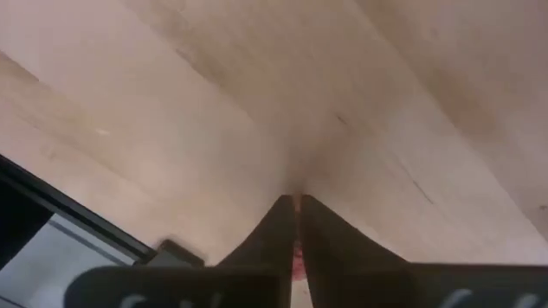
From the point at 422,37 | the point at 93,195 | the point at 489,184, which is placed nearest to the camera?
the point at 422,37

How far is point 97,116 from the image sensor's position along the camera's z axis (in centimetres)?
10.5

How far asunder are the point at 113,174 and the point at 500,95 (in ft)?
0.47

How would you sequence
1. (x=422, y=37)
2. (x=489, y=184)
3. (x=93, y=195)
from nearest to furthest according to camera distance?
(x=422, y=37) → (x=489, y=184) → (x=93, y=195)

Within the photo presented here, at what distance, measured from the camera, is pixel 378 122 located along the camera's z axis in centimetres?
8.6

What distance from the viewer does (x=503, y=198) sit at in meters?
0.09

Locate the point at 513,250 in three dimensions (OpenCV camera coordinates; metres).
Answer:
(0.091, 0.037, 0.106)

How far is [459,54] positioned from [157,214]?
0.429 ft

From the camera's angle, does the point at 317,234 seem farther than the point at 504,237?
No

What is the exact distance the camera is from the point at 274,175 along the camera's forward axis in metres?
0.11

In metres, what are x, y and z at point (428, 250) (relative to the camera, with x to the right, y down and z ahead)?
(0.063, 0.039, 0.114)

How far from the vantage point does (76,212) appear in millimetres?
143

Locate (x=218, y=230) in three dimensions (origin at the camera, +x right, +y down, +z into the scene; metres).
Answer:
(-0.026, 0.036, 0.131)

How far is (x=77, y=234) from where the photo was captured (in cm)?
15.3

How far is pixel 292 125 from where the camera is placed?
92 millimetres

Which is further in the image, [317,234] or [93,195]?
[93,195]

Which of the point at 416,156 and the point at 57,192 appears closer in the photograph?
the point at 416,156

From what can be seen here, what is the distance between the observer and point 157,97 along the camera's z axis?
0.10 m

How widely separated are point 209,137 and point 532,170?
10.4cm

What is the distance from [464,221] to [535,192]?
0.89 inches

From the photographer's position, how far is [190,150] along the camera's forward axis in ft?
0.35

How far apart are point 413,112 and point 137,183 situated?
11.2 cm

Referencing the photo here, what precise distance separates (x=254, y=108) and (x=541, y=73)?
77 millimetres
